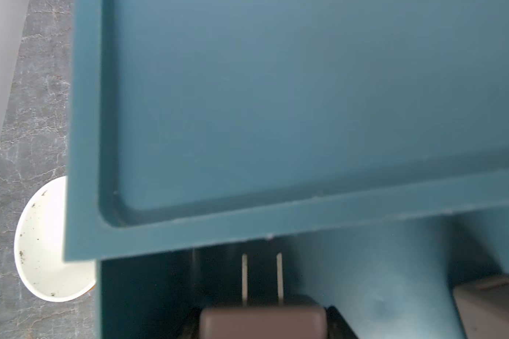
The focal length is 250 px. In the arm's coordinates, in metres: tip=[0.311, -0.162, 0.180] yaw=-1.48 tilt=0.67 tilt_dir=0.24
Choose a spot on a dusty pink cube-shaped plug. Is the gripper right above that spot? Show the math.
Dusty pink cube-shaped plug: pixel (262, 335)
Spot straight below the gripper: (262, 317)
Offset right in the image ~ 0.002 m
Offset up in the image ~ 0.002 m
Image right, in the arm's axes = (cos(yaw), sin(yaw)) = (cos(-1.48), sin(-1.48)) = (0.091, -0.996)
Image up, in the arm's axes = (-sin(yaw), cos(yaw)) = (0.996, 0.091)
Move = offset right * image right + offset up * image up = 0.002 * (0.091, -0.996) + 0.002 * (0.996, 0.091) = (0.002, -0.002) m
Goal = tip + move = (0.311, -0.162) + (0.002, -0.002) = (0.313, -0.164) m
Distance to move = sqrt(0.002**2 + (-0.002)**2) = 0.003 m
Lined up (within 0.02 m)? 0.003 < 0.02, so yes
